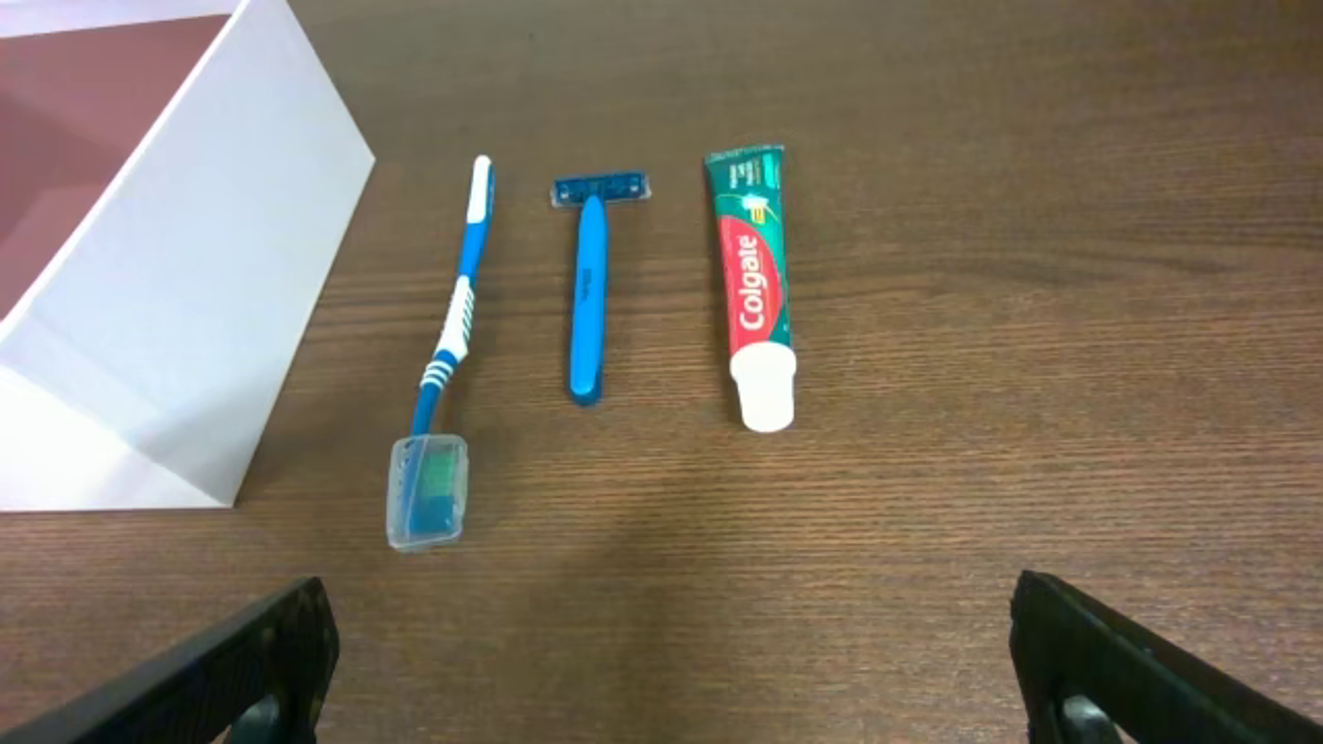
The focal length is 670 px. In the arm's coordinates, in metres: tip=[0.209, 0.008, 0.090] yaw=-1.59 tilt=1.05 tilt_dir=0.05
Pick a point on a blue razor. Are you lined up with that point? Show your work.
Blue razor: pixel (590, 193)
Where the gripper would land if it went straight down: (702, 724)
Offset right in the picture ~ -0.043 m
Offset up in the picture ~ 0.211 m
Picture right, in the arm's axes = (cos(yaw), sin(yaw)) = (cos(-1.59), sin(-1.59)) = (-0.019, -1.000)
Picture up, in the arm's axes = (-sin(yaw), cos(yaw)) = (1.000, -0.019)
Move = offset right * picture right + offset up * picture up = -0.043 * (-0.019, -1.000) + 0.211 * (1.000, -0.019) = (0.212, 0.039) m
New position = tip + move = (0.209, 0.008) + (0.212, 0.039) = (0.421, 0.047) m
Length of the move = sqrt(0.212**2 + 0.039**2) = 0.216 m
Lined up (within 0.02 m)? 0.216 >= 0.02, so no
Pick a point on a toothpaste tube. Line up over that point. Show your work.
Toothpaste tube: pixel (741, 168)
Where the gripper would land if it went straight down: (702, 724)
Offset right in the picture ~ 0.024 m
Offset up in the picture ~ 0.207 m
Picture right, in the arm's axes = (cos(yaw), sin(yaw)) = (cos(-1.59), sin(-1.59)) = (-0.019, -1.000)
Picture up, in the arm's axes = (-sin(yaw), cos(yaw)) = (1.000, -0.019)
Move = offset right * picture right + offset up * picture up = 0.024 * (-0.019, -1.000) + 0.207 * (1.000, -0.019) = (0.207, -0.028) m
New position = tip + move = (0.209, 0.008) + (0.207, -0.028) = (0.416, -0.020) m
Length of the move = sqrt(0.207**2 + (-0.028)**2) = 0.209 m
Lined up already (within 0.02 m)? 0.209 >= 0.02, so no
